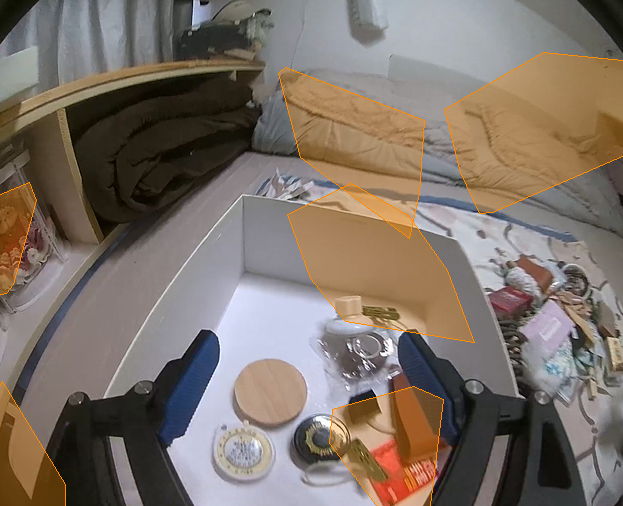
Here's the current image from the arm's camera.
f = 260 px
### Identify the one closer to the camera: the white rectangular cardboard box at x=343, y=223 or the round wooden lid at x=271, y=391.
the round wooden lid

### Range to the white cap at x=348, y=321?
0.267 metres

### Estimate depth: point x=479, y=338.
0.199 metres

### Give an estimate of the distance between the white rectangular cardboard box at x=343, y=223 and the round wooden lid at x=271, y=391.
0.192 metres

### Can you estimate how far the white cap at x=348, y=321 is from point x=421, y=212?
0.357 metres

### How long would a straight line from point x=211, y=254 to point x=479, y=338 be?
0.265 metres

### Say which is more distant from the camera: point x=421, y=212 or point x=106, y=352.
point x=421, y=212

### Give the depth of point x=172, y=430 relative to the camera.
0.059 metres

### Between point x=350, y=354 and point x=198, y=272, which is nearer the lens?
point x=198, y=272

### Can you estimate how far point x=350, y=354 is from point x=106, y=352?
0.299 metres

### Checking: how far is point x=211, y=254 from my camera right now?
0.235 metres

